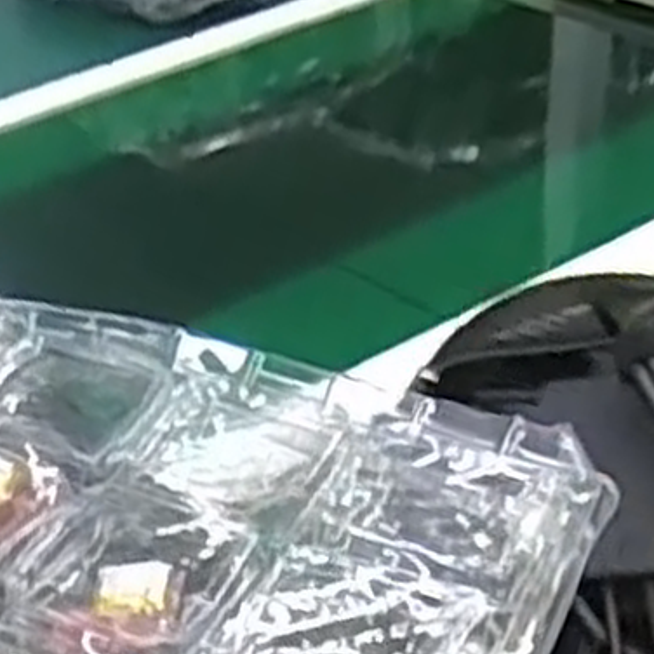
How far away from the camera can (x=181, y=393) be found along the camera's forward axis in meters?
0.36

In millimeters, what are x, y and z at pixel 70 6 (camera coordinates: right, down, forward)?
(-225, -279, 1214)

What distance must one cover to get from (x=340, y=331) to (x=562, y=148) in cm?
82.3

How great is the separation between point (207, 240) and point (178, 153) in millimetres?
287

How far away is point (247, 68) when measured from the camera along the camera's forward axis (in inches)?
44.65

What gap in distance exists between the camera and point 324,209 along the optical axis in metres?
1.48

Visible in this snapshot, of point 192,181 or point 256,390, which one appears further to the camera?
point 192,181

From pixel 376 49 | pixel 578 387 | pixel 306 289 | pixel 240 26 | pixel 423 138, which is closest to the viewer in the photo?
pixel 578 387

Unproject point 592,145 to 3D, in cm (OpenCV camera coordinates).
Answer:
(26.8, -18.2, 146.4)

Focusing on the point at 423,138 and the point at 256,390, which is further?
the point at 423,138

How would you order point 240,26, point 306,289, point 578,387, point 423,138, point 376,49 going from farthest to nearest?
point 423,138 > point 376,49 > point 240,26 > point 306,289 > point 578,387

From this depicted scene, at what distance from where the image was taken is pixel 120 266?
1401 mm

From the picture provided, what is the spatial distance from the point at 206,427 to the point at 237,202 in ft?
3.58

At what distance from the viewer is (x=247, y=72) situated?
1139 mm

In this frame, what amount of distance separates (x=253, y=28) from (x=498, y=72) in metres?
0.32

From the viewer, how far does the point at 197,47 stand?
1.07 m

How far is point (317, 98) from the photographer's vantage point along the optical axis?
1.23 metres

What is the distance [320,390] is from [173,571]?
0.230ft

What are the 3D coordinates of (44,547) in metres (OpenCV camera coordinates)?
(-0.067, 0.052, 0.318)

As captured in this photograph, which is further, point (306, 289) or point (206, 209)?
point (206, 209)

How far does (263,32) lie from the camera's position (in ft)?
3.63

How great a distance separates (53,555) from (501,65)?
108.6 centimetres

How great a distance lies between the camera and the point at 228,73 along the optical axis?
3.685ft
